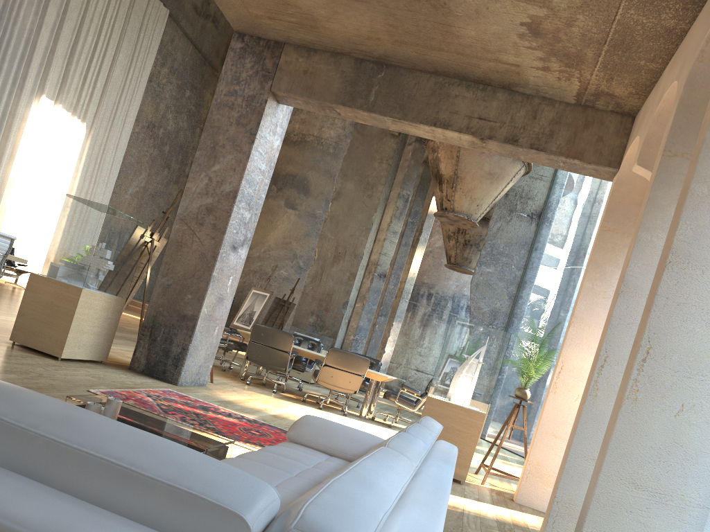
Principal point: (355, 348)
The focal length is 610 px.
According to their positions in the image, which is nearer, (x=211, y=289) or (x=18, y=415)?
(x=18, y=415)

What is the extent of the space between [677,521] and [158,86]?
1938 centimetres

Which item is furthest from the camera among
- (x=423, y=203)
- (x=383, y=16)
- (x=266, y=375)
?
(x=423, y=203)

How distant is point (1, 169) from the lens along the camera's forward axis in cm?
1370

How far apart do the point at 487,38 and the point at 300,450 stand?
13.5 feet

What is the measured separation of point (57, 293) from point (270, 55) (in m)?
3.33

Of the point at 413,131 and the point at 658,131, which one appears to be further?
the point at 413,131

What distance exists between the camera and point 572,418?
5794mm

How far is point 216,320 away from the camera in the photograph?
6949 millimetres

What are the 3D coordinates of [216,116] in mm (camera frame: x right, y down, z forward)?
(-1501, -2515, 6610)

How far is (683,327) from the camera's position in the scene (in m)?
2.97

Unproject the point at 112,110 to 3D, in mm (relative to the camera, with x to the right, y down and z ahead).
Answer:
(-6611, -6494, 16622)

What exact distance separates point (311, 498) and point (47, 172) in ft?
54.9

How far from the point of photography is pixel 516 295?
1218 cm

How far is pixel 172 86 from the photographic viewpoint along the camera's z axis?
19.2m

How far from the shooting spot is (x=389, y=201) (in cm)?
1257

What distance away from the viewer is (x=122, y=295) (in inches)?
2089

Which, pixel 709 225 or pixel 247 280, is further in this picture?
pixel 247 280

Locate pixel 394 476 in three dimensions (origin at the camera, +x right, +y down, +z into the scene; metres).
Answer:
(0.09, 0.29, 1.36)

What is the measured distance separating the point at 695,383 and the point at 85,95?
16580mm

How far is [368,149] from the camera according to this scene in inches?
531

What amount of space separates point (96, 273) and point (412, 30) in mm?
23307

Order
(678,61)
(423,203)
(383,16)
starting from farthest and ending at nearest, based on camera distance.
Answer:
(423,203)
(383,16)
(678,61)
